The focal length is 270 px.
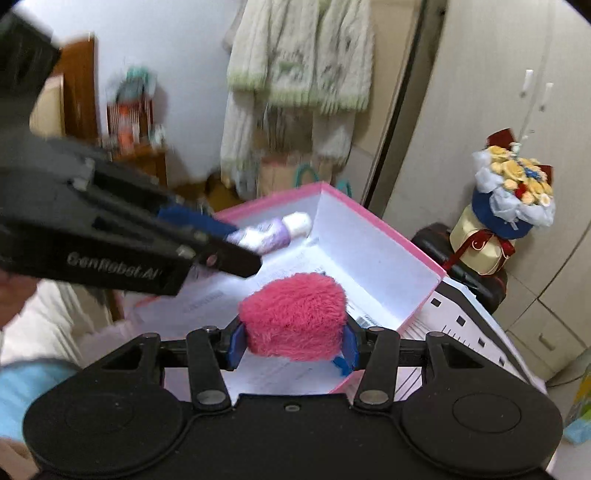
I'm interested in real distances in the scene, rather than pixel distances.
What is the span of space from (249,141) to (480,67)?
0.877 meters

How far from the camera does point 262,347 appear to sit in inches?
4.85

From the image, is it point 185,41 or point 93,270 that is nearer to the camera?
point 93,270

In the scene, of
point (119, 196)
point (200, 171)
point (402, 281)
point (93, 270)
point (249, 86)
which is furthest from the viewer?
point (200, 171)

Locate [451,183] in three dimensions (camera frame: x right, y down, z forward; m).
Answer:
(0.550, -0.252, 0.820)

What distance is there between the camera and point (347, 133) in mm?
1137

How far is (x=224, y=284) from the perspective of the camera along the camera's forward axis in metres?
0.353

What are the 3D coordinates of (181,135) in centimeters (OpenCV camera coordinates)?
(-61.3, -66.9, 134.0)

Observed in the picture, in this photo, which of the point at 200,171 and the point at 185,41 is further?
the point at 200,171

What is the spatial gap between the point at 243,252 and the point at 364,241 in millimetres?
233

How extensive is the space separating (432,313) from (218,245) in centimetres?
37.2

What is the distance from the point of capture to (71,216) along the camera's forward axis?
0.070 m

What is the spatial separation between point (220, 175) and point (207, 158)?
0.483 feet

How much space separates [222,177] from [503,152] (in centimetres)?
142.9

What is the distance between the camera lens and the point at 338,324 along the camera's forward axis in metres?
0.120

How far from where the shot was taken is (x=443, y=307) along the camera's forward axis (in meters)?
0.398

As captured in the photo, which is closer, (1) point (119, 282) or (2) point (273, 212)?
(1) point (119, 282)

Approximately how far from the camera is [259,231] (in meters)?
0.176

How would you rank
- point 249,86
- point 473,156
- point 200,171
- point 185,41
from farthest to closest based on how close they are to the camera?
point 200,171 → point 185,41 → point 249,86 → point 473,156

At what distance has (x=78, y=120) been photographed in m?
0.912

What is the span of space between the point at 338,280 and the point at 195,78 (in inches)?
53.38

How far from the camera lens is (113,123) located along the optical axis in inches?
38.36

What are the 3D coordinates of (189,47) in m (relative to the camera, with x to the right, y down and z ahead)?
(-0.515, -1.044, 1.012)
